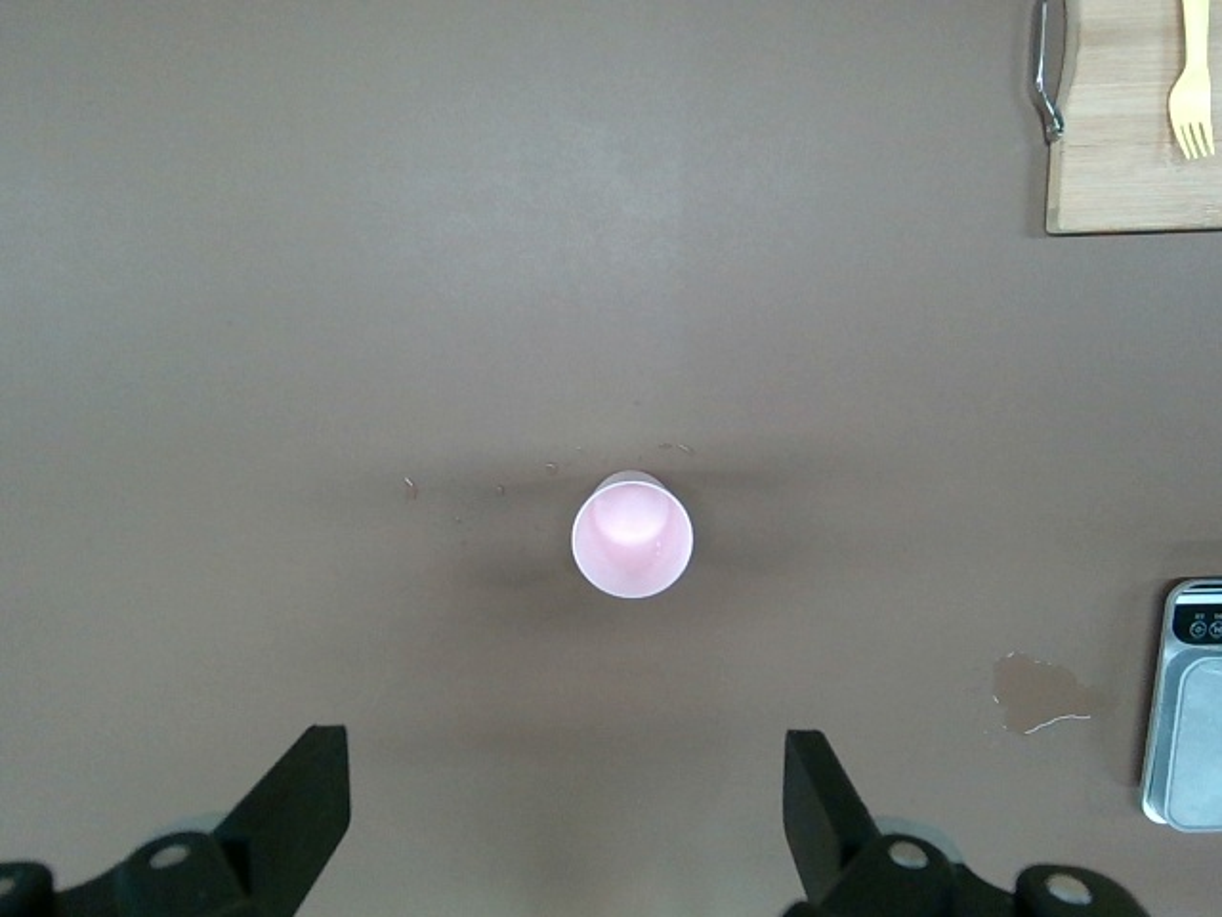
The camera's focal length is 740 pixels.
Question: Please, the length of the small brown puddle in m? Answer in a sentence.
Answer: The maximum extent of the small brown puddle is roughly 0.080 meters.

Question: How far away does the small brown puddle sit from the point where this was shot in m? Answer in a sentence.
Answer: In this image, the depth of the small brown puddle is roughly 0.582 meters.

